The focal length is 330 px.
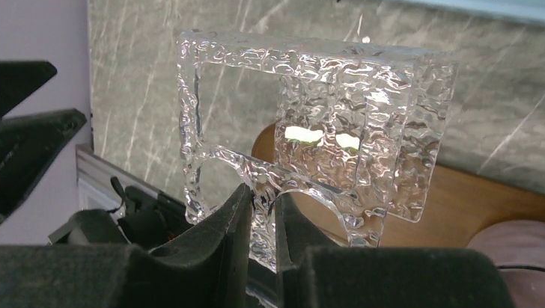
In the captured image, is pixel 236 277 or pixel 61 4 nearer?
pixel 236 277

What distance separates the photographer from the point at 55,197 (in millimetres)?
679

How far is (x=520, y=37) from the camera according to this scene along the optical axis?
0.743ft

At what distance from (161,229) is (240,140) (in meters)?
0.211

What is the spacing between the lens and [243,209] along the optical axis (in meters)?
0.111

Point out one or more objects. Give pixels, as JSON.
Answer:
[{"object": "clear glass cup", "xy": [358, 128]}]

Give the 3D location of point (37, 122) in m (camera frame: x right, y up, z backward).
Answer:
(-0.150, 0.020, -0.207)

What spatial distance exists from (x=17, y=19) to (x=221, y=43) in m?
0.615

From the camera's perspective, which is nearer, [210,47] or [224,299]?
[224,299]

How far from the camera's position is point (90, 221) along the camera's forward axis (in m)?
0.425

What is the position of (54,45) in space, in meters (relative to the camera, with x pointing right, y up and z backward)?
(-0.403, 0.201, -0.596)

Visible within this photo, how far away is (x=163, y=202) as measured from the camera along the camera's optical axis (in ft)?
1.710

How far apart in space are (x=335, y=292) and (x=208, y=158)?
128 mm

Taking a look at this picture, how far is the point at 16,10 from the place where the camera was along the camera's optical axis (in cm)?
53.9

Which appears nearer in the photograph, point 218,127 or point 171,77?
point 218,127

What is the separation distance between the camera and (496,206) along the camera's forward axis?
0.231 metres

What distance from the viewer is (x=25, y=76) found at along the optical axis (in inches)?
10.67

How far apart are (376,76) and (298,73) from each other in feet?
0.090
